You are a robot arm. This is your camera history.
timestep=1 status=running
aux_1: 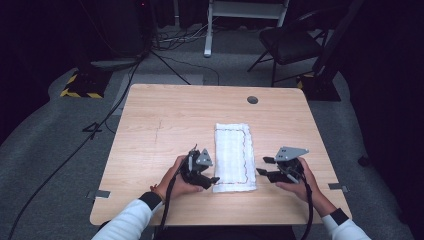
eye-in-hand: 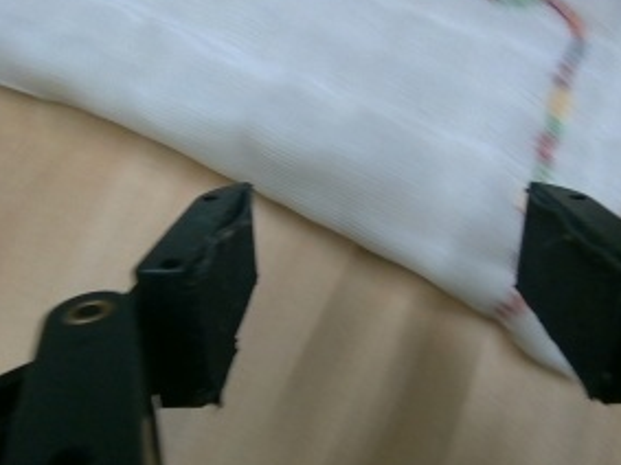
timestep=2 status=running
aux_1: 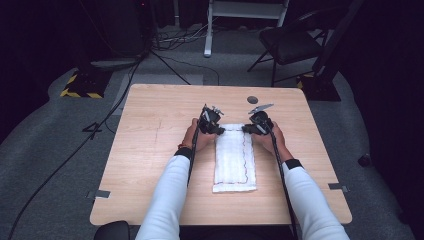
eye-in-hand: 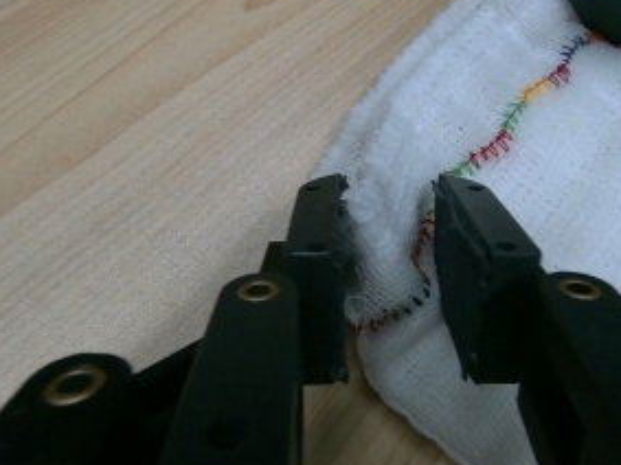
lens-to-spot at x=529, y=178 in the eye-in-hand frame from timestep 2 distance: 102 mm
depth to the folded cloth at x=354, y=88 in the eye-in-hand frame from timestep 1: 163 mm
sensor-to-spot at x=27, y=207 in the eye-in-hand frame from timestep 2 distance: 113 mm
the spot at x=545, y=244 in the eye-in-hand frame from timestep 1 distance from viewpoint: 85 mm
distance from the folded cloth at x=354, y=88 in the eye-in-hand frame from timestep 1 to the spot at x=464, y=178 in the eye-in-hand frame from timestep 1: 50 mm
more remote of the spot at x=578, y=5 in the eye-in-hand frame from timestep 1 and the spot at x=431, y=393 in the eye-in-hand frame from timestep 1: the spot at x=578, y=5 in the eye-in-hand frame from timestep 1
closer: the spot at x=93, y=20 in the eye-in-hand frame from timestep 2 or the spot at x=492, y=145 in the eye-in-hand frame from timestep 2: the spot at x=492, y=145 in the eye-in-hand frame from timestep 2
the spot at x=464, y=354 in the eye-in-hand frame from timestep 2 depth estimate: 77 mm
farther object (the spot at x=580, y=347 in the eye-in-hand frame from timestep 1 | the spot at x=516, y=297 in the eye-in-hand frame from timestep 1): the spot at x=516, y=297 in the eye-in-hand frame from timestep 1
